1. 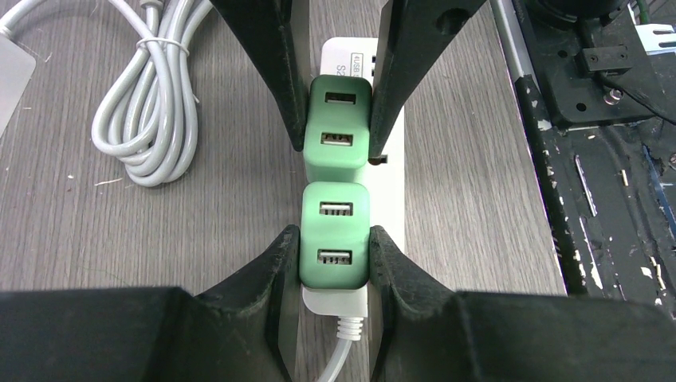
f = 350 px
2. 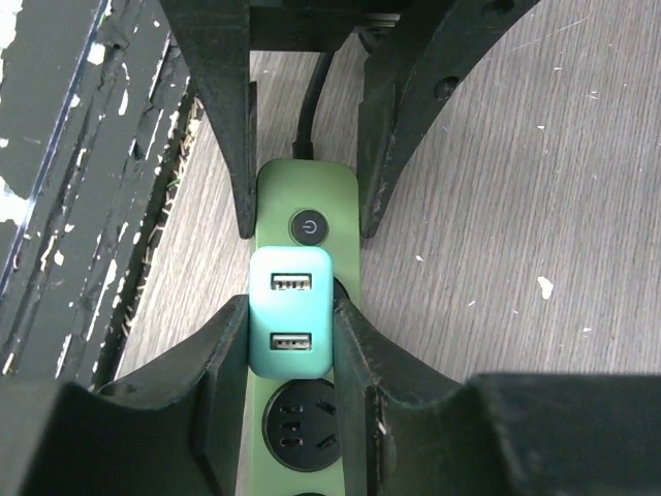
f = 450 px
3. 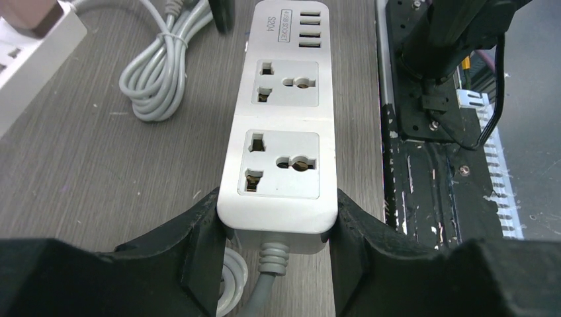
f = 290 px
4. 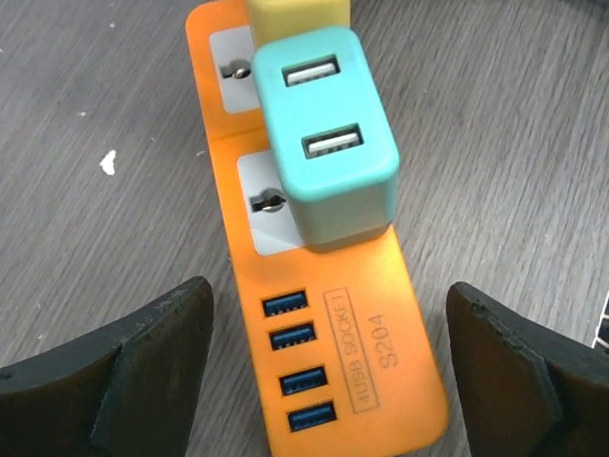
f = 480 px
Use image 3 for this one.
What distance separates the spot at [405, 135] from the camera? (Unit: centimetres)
Its depth is about 29.4 centimeters.
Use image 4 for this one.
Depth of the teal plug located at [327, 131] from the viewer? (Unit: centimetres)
10.1 centimeters, roughly.
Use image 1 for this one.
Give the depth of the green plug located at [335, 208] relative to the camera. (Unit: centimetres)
That's 12.9 centimeters.
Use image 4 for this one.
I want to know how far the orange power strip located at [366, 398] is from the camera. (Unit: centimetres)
It's roughly 12.3 centimeters from the lens.
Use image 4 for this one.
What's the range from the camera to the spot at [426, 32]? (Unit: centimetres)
Looks like 19.6 centimeters.
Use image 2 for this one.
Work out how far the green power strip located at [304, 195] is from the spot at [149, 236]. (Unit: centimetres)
I'd say 8.8 centimeters.
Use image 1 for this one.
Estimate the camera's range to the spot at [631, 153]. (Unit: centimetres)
Estimated at 21.2 centimeters.
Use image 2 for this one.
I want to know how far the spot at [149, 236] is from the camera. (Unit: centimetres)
Maybe 22.1 centimeters.
